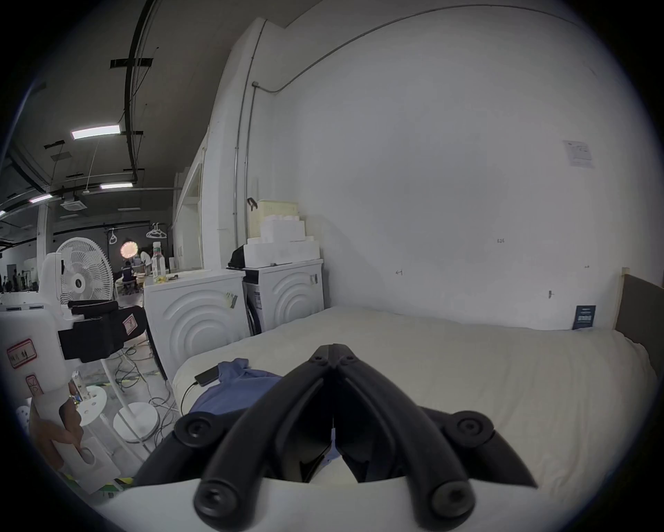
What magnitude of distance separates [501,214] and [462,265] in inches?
14.94

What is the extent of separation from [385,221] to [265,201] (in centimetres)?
89.7

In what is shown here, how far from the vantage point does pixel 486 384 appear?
0.416 m

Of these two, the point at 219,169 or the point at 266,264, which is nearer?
the point at 266,264

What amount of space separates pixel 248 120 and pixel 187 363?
8.005 ft

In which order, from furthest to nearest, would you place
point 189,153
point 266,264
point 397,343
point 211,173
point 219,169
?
point 189,153
point 211,173
point 219,169
point 266,264
point 397,343

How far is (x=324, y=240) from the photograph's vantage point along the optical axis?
1.660m

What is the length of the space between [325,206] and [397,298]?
938mm

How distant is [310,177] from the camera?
1.704 m

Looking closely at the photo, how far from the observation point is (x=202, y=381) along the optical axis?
1.774ft

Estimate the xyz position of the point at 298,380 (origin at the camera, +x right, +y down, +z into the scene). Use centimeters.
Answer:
(-1.4, 4.8, 7.3)

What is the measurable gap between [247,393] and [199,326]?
1.712ft

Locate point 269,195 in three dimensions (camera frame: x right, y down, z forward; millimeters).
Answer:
(-719, -809, 2101)

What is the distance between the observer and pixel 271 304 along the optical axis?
1180 mm

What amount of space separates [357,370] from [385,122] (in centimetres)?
157.6

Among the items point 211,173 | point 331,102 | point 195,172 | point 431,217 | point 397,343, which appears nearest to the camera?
point 397,343

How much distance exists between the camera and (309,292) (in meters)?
1.436

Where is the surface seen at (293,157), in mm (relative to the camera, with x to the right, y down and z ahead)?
(-402, -1135, 1830)

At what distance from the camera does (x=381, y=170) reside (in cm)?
124.1

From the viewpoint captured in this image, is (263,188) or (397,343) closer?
(397,343)

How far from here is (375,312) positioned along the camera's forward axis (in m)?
1.229

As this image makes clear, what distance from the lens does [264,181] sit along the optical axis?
2.032 m
